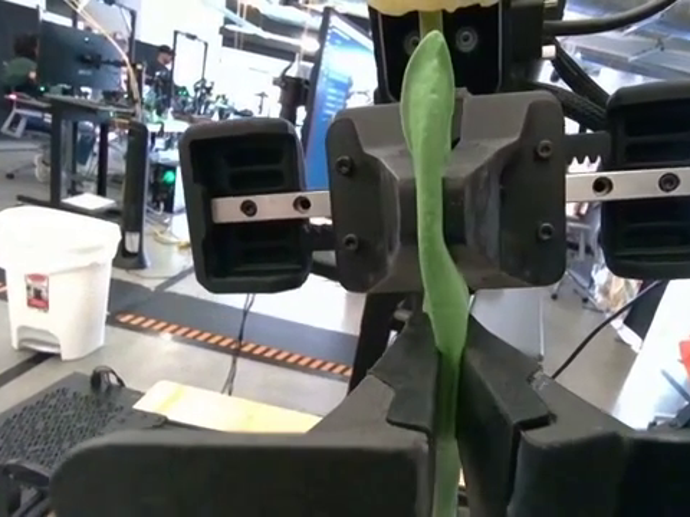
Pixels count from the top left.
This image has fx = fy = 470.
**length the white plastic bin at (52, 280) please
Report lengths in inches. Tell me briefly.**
The object referred to as the white plastic bin at (52, 280) is roughly 25.1 in long.

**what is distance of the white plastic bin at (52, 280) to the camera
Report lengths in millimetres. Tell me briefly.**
From the viewpoint of this photo, the white plastic bin at (52, 280) is 1935 mm away.

